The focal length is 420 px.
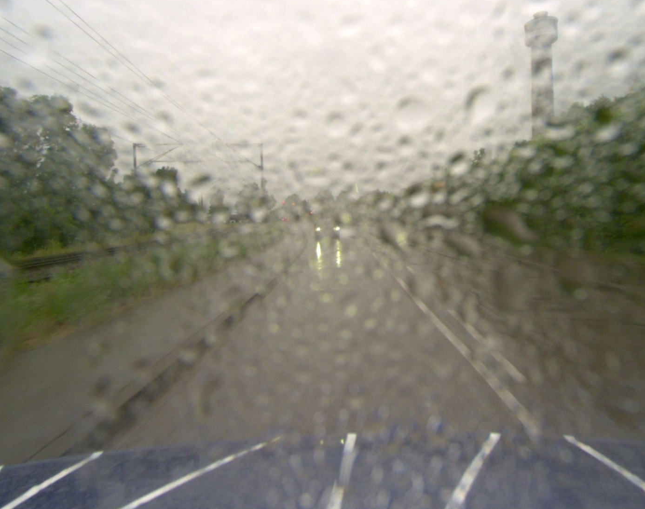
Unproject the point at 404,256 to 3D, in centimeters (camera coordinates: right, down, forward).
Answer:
(325, 6, 1633)

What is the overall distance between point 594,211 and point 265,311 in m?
9.74

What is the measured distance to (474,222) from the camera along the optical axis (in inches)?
916

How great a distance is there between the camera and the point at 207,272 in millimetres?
11633

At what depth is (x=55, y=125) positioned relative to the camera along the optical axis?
23.1 meters

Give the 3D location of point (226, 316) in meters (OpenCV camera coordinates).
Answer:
(-1.51, 0.98, 7.11)

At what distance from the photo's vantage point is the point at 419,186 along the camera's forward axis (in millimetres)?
37472

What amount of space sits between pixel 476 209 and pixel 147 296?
1806cm

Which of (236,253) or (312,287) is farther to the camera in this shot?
(236,253)

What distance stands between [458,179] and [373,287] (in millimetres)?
17570

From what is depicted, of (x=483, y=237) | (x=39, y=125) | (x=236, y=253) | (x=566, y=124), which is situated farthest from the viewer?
(x=566, y=124)

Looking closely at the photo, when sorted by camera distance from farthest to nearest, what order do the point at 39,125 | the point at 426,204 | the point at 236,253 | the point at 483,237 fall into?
the point at 426,204 → the point at 39,125 → the point at 483,237 → the point at 236,253

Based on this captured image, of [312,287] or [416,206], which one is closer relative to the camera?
[312,287]

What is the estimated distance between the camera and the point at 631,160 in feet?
31.2

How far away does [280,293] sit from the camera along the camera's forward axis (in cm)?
980

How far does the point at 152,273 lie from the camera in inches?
334

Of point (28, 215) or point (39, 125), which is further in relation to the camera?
point (39, 125)

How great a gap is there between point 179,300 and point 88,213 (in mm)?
27865

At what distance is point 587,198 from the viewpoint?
38.1 ft

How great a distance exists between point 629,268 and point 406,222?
38.1 m

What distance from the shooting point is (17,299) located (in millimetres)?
6132

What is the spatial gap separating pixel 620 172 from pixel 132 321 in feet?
37.6

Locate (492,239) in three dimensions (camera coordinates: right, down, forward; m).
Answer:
(8.50, -0.79, 20.37)
